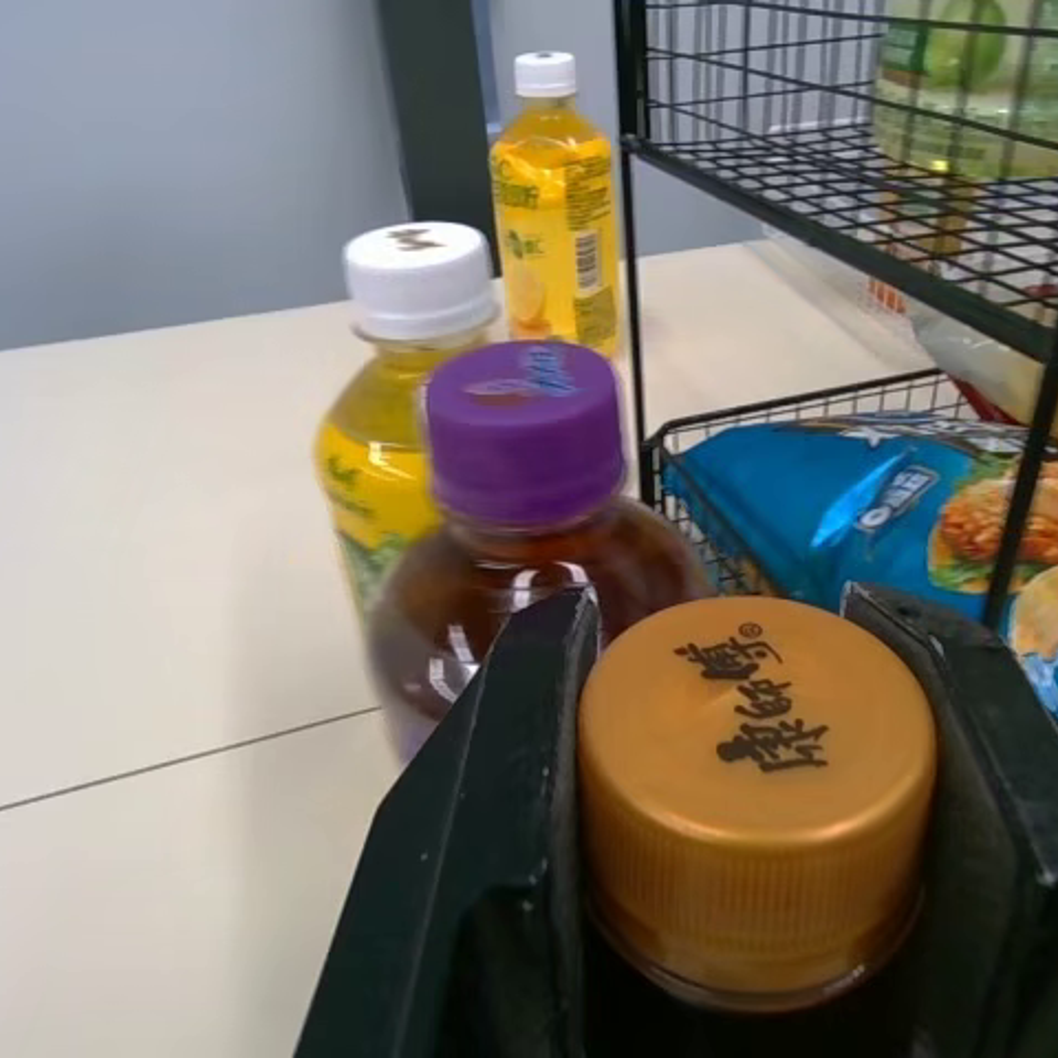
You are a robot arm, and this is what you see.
Input: Looking at the picture, what's the actual width of the gold cap (millimeters)?
Output: 26 mm.
Input: How far are the gold cap located at (757,737) and the purple-capped bottle located at (521,413) from each other?
Options: 250 mm | 160 mm | 102 mm | 65 mm
Output: 65 mm
